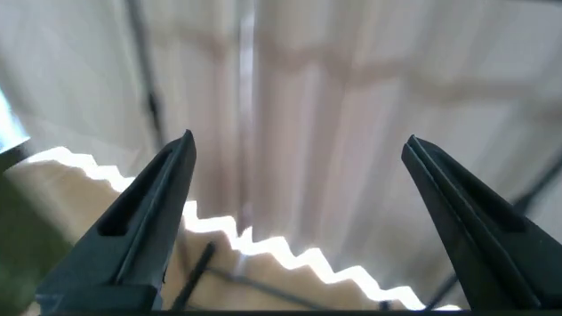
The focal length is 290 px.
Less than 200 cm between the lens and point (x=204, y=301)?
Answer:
yep
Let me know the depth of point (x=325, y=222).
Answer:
106.7 cm
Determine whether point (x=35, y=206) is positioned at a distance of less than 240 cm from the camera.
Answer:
yep
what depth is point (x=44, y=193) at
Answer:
130.3 cm
